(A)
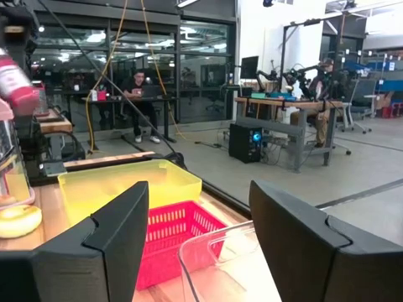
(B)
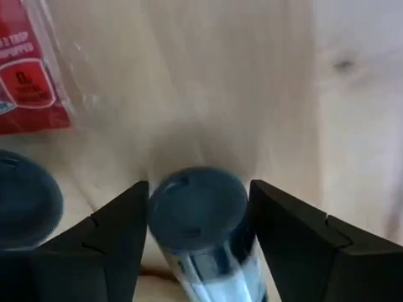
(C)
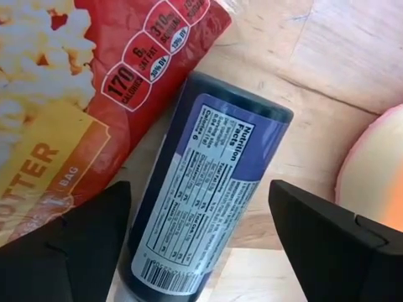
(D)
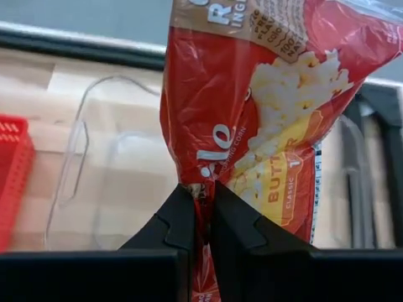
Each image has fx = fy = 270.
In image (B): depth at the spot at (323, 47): 9.3 cm
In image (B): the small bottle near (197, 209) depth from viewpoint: 9.1 cm
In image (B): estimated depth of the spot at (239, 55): 9.0 cm
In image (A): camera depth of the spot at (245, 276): 37.9 cm
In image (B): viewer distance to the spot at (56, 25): 7.3 cm
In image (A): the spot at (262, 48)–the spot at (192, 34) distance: 127.6 cm
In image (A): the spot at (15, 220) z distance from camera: 43.1 cm
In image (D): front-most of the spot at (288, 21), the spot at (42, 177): the spot at (288, 21)
